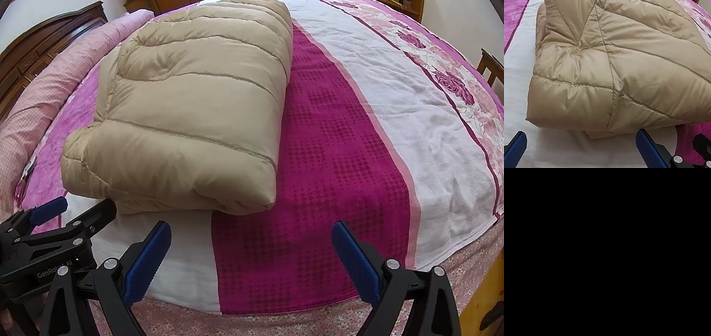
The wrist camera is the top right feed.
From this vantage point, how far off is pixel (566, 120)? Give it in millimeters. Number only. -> 93
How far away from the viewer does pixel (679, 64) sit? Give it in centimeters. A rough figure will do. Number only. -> 11
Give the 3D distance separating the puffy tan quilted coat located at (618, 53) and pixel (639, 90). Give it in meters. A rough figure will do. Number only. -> 0.04
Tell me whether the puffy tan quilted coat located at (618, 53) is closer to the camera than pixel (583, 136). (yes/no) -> Yes
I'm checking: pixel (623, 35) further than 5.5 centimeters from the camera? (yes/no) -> Yes
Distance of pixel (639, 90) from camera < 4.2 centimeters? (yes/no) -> No
